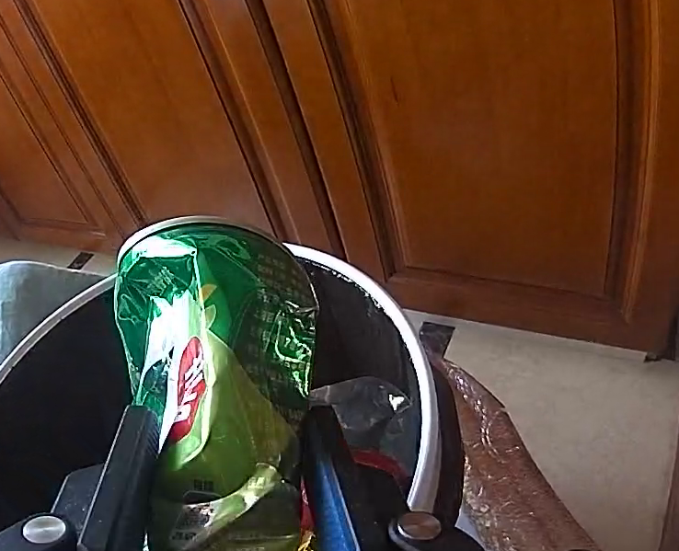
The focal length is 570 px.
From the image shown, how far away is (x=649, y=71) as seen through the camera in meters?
0.409

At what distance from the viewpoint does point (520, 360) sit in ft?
2.287

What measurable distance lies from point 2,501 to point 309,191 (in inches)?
21.38

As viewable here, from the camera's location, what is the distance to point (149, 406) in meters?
0.114

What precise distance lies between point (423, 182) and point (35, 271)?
0.407 m

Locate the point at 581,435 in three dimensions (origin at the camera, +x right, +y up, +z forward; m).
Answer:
(0.293, -0.184, 0.611)

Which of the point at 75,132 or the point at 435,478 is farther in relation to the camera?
the point at 75,132

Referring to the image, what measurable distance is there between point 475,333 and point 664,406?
276 millimetres

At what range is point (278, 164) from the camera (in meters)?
0.673

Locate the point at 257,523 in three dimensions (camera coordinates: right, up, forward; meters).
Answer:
(-0.014, -0.047, 0.099)

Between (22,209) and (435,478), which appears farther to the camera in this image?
(22,209)

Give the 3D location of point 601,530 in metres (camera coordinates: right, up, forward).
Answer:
(0.300, -0.270, 0.530)

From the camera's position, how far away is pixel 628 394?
629 mm

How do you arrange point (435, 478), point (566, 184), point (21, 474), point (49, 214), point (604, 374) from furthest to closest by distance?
point (49, 214) → point (604, 374) → point (566, 184) → point (21, 474) → point (435, 478)

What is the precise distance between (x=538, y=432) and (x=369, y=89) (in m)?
0.427

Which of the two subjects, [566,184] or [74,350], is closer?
[74,350]

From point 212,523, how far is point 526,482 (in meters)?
0.394

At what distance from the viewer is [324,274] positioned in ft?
0.743

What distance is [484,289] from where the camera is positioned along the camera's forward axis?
2.232 ft

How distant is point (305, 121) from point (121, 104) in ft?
0.915

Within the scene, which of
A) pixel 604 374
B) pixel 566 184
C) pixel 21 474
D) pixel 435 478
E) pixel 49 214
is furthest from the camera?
pixel 49 214

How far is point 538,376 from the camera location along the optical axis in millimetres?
674

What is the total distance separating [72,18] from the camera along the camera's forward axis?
0.619 m
